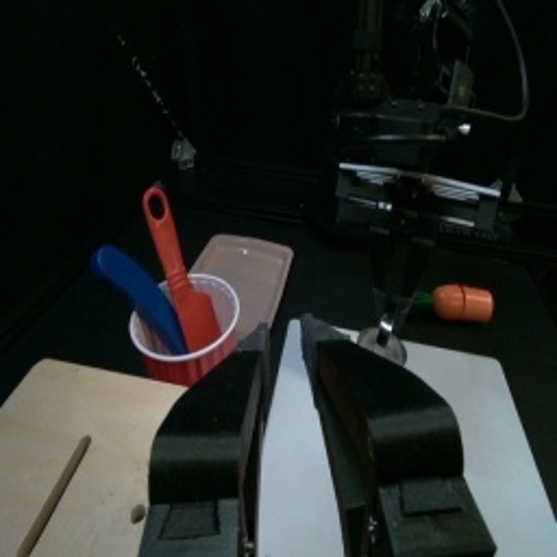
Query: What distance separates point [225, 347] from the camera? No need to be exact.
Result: 29 cm.
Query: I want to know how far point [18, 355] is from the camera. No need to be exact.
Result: 42 cm.
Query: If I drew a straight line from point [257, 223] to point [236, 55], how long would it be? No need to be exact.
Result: 30 cm.
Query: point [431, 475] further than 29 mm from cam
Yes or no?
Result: Yes.
